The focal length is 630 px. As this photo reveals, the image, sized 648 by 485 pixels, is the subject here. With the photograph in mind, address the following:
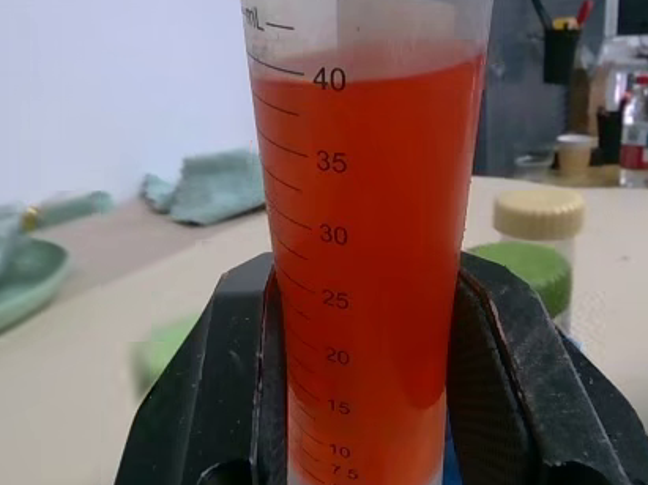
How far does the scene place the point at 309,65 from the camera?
0.064 meters

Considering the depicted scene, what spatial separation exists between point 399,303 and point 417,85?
0.027 metres

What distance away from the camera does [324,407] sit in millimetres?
89

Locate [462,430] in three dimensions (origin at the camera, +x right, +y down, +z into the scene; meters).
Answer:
(0.018, 0.024, 0.082)

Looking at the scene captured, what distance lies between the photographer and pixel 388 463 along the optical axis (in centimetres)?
9.3

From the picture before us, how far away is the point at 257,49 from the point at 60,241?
1.979 feet

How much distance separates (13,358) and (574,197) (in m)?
0.340

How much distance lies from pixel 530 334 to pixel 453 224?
0.015 m

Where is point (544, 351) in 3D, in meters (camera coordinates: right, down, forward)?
(0.024, 0.012, 0.069)

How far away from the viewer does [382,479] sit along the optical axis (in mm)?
94

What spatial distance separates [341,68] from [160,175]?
746 mm

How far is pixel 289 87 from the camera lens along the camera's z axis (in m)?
0.067

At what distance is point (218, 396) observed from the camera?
6.5 centimetres

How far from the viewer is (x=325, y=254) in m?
0.075

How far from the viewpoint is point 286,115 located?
0.069 m

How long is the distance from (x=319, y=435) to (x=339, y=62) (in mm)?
56

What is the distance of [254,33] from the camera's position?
6.8 centimetres

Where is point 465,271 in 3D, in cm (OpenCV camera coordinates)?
(1.9, 0.4, 8.5)
